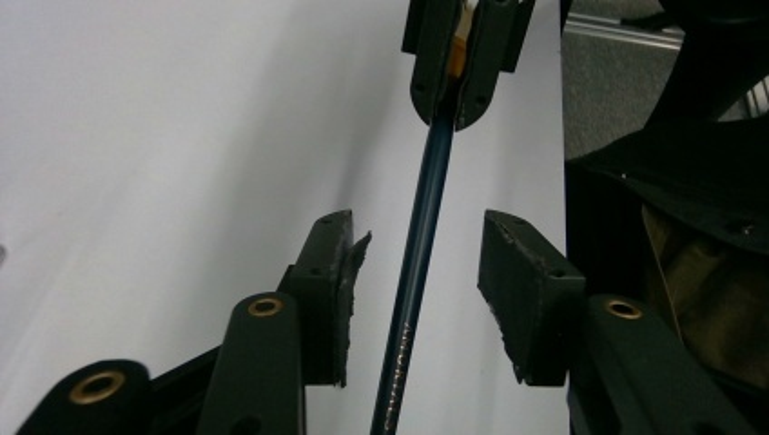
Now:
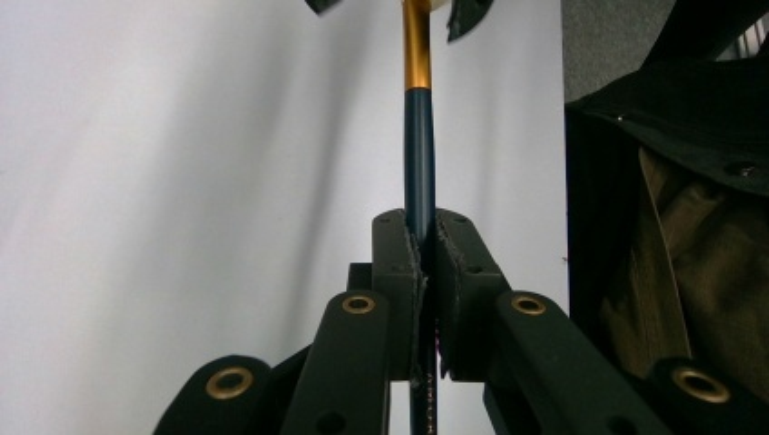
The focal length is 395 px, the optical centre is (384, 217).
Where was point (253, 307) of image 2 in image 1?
hidden
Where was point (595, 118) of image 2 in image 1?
[600, 175]
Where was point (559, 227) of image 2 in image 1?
hidden
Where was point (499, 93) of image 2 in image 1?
[502, 155]
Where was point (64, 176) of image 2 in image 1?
[109, 223]
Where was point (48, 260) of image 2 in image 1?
[88, 298]
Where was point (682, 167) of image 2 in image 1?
[685, 224]
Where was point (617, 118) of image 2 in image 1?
[621, 176]
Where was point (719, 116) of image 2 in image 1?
[719, 176]
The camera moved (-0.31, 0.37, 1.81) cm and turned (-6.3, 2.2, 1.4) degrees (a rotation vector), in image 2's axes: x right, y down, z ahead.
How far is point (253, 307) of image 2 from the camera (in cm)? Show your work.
In image 1: hidden, so can't triangulate
Estimated depth ≈ 18.9 cm
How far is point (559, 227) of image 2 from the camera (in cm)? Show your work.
In image 1: hidden, so can't triangulate
Estimated depth ≈ 21.1 cm
